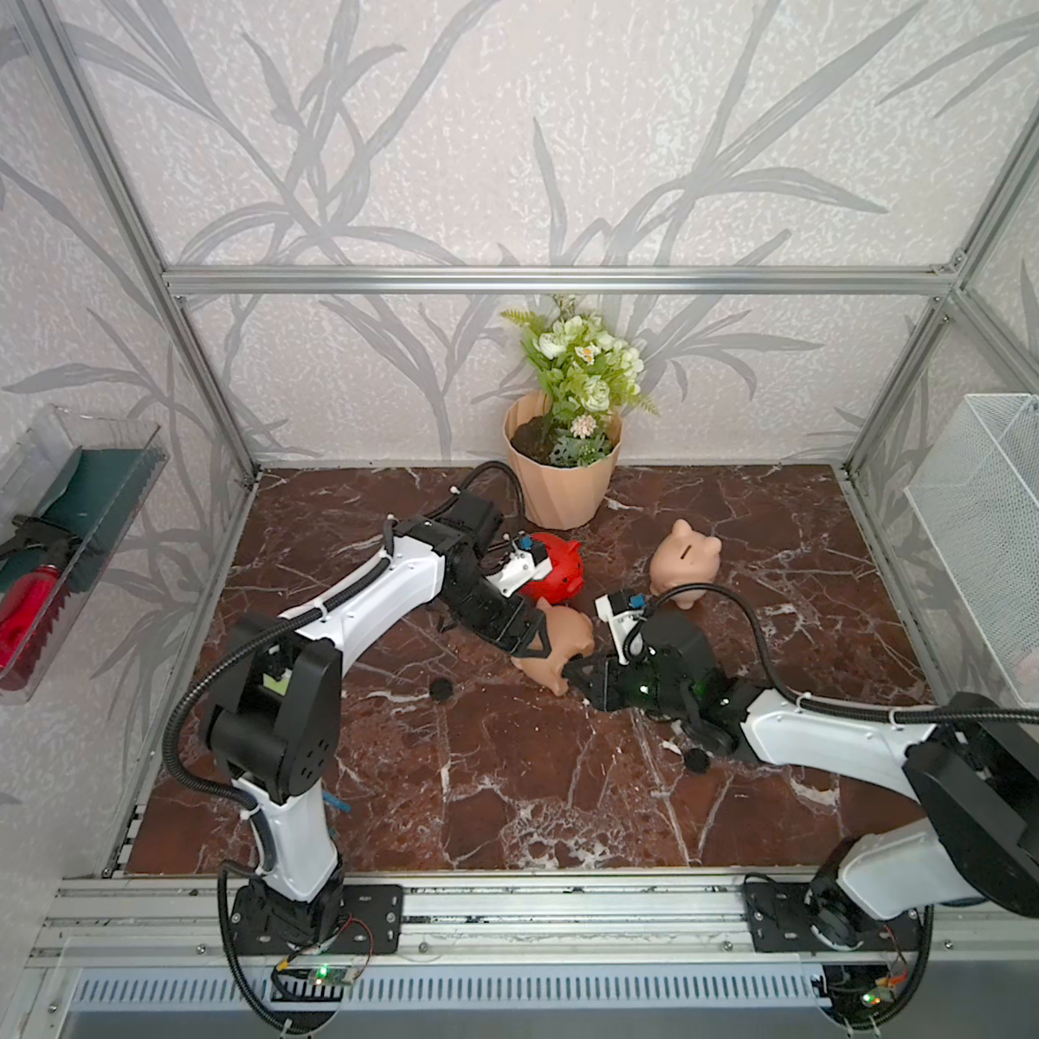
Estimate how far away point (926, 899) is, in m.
0.55
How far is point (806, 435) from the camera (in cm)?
122.9
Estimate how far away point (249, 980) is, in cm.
71.2
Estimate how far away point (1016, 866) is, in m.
0.43
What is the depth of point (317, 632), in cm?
51.1
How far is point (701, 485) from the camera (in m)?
1.21
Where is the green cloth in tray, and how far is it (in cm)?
(94, 492), 76.3 cm
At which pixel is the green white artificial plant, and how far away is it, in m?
(585, 392), 0.940 m
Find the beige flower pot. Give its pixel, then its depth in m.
(564, 467), 0.980 m
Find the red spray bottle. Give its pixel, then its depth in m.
(34, 618), 0.579 m
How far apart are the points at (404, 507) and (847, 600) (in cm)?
77.4
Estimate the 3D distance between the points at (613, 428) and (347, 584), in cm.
60.1
